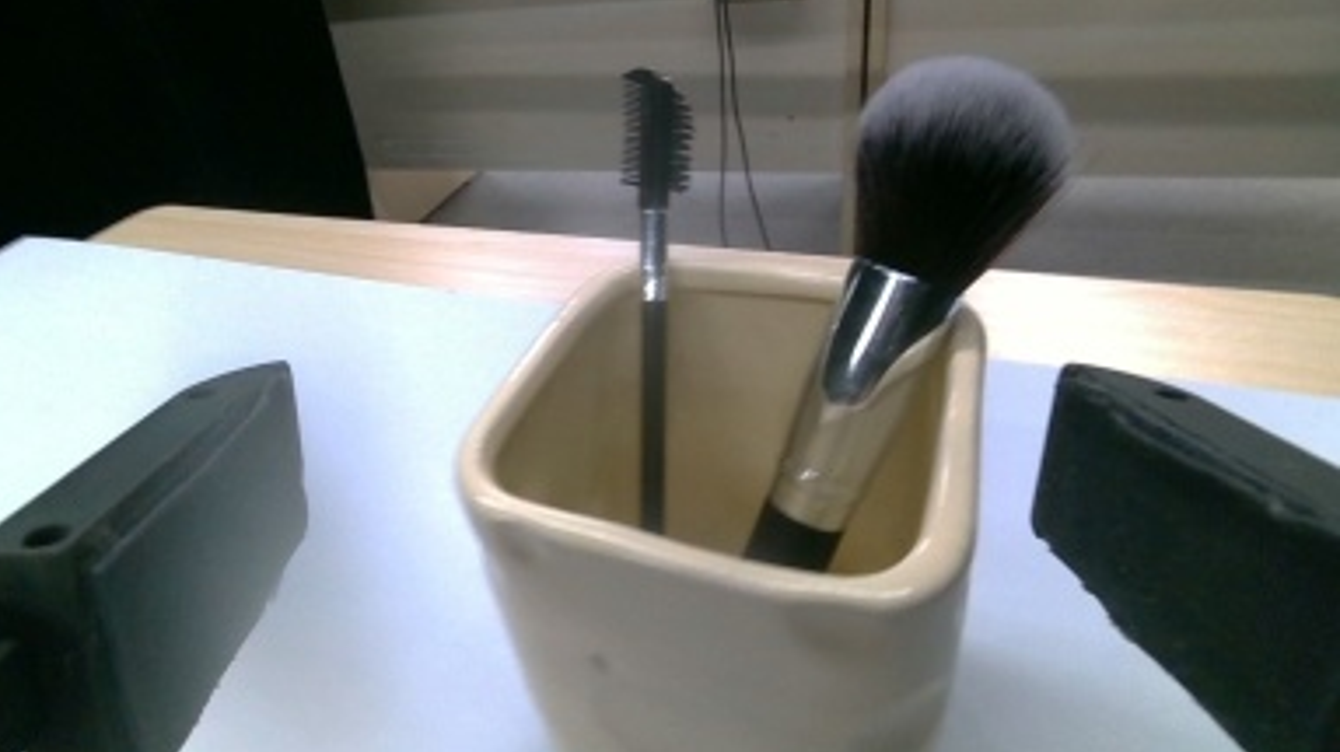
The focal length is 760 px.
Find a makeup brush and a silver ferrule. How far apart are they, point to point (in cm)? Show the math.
Makeup brush: pixel (967, 134), depth ≈ 12.3 cm
Silver ferrule: pixel (893, 313), depth ≈ 13.5 cm
Gap in the image plane ≈ 3.0 cm
Depth gap = 13.5 - 12.3 = 1.2 cm
Total distance = √(gap in the image plane² + depth gap²) = √(3.0² + 1.2²) = 3.2 cm
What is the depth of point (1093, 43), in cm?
116.4
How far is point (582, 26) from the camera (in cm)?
142.9
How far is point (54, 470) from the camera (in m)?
0.324
